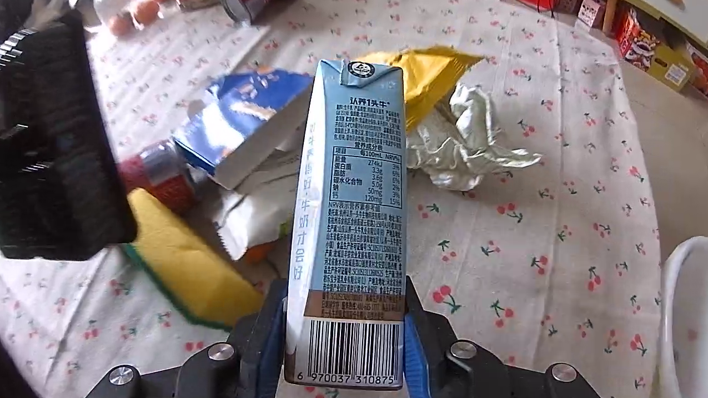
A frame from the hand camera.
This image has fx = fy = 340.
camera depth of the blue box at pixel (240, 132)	7.7 inches.
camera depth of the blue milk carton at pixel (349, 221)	4.0 inches.
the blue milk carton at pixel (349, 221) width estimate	1.4 inches.
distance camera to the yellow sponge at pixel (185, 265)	5.8 inches.
